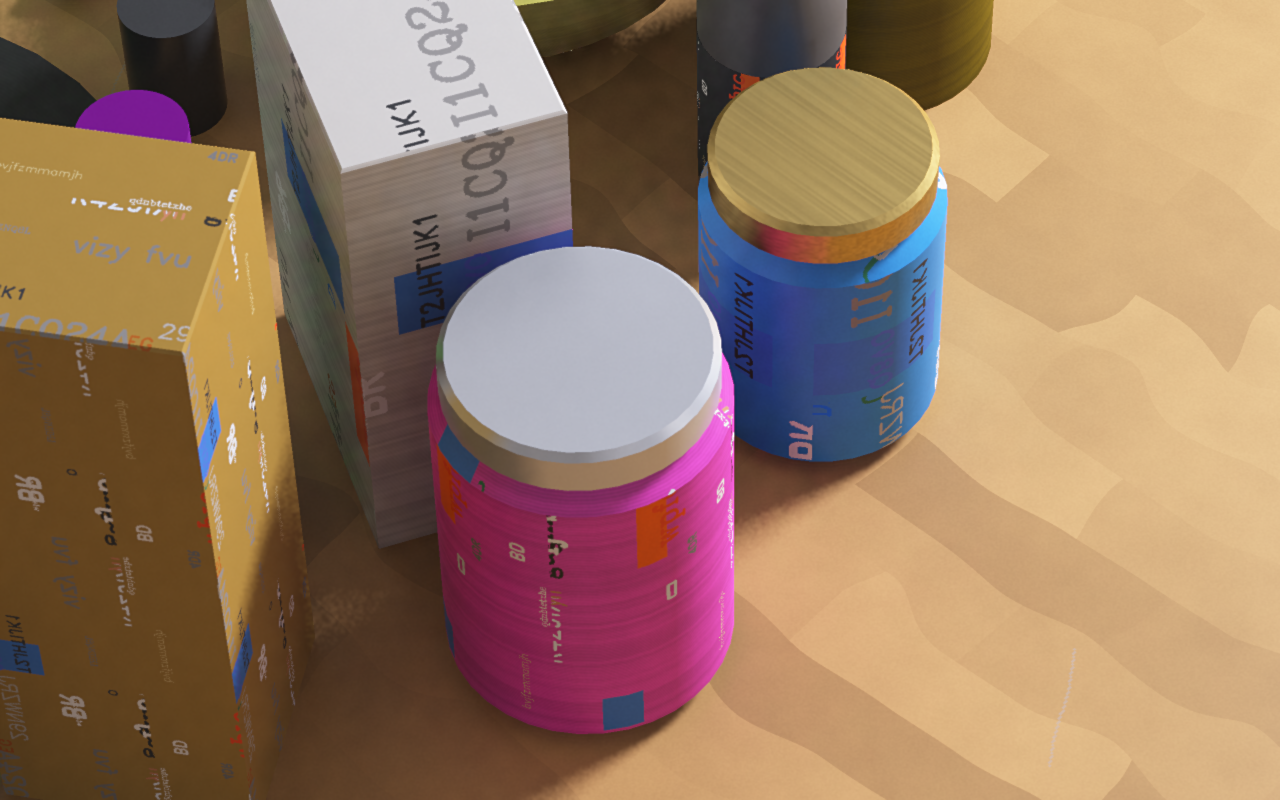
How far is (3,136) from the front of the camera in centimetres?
105.9

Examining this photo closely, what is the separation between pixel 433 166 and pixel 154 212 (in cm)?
10.0

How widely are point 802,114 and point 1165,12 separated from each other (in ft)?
0.687

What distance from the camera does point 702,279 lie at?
121.6 cm

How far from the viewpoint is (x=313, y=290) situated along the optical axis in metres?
1.212

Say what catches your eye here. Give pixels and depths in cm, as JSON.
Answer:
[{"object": "box", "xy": [399, 205], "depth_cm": 112.3}]

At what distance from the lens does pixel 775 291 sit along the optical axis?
118.5 centimetres

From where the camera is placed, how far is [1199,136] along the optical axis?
1.326m

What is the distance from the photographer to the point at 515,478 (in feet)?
3.620

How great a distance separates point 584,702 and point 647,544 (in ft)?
0.219

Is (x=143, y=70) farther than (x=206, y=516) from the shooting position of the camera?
Yes

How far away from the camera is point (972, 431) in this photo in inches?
49.27

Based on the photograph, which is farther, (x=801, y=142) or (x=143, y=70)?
(x=143, y=70)

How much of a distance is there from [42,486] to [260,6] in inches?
6.60

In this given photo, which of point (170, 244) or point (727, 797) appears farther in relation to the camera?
point (727, 797)

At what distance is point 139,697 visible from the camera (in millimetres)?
1126

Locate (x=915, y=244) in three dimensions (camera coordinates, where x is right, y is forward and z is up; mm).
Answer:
(76, 1187, 43)

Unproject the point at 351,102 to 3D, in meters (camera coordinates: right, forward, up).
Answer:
(-0.075, 1.122, 0.077)
